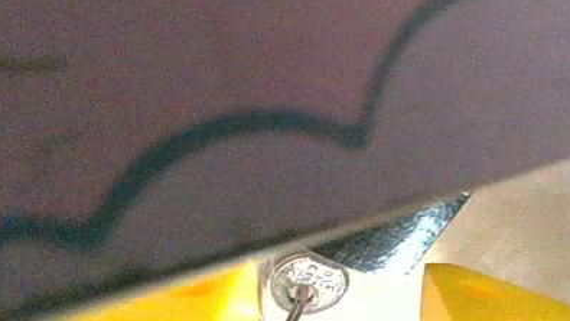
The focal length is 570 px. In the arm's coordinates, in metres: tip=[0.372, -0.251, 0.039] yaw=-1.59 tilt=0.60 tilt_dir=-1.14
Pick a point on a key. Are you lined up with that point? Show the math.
Key: at (305, 285)
Spot straight below the gripper: (277, 234)
Gap right in the picture ≈ 0.005 m
Gap up in the picture ≈ -0.012 m
Picture right, in the arm's axes = (cos(yaw), sin(yaw)) = (cos(-1.59), sin(-1.59)) = (-0.019, -1.000)
Picture up, in the arm's axes = (-sin(yaw), cos(yaw)) = (1.000, -0.019)
Move = gap right × picture right + gap up × picture up = 0.005 × (-0.019, -1.000) + (-0.012) × (1.000, -0.019) = (-0.012, -0.005) m
Target = tip + move = (0.372, -0.251) + (-0.012, -0.005) = (0.360, -0.256) m
Distance to move = √((-0.012)² + (-0.005)²) = 0.013 m
Lined up (within 0.02 m)? 0.013 < 0.02, so yes
